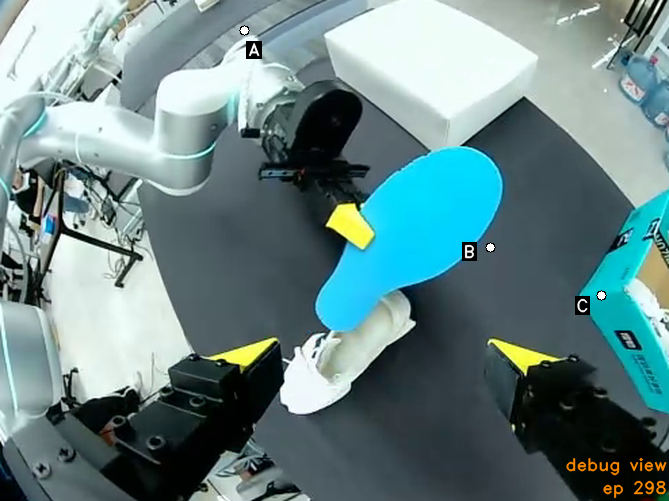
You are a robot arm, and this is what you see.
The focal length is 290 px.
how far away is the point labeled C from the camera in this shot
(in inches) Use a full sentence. Measured from the camera, the point labeled C is 12.3 inches away.
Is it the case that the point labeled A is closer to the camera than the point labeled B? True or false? False
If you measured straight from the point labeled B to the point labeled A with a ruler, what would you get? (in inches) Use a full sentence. The Euclidean distance from the point labeled B to the point labeled A measures 46.2 inches.
